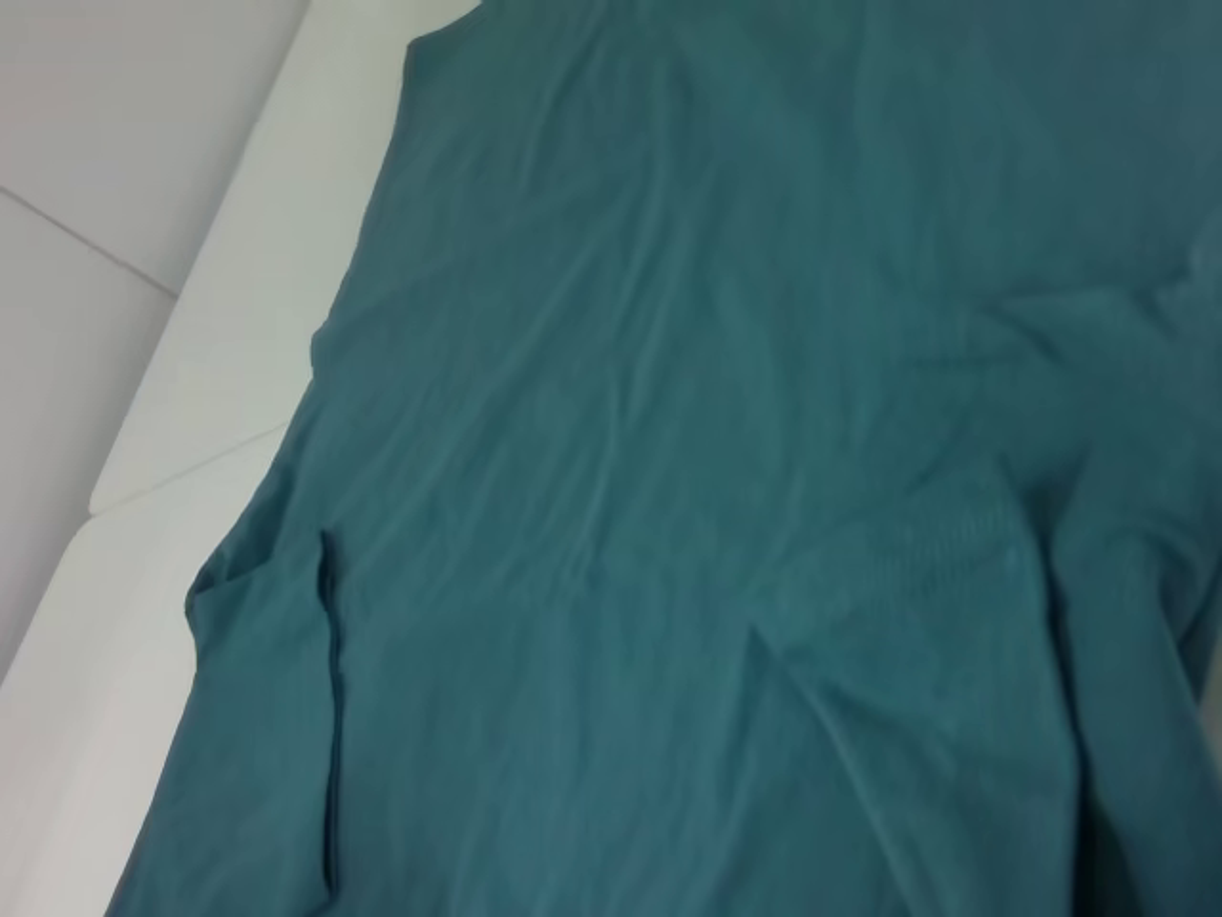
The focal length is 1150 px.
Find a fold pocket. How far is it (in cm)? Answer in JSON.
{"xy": [905, 629], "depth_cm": 27.7}
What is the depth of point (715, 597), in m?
0.33
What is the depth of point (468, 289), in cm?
55.4
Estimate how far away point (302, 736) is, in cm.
45.7
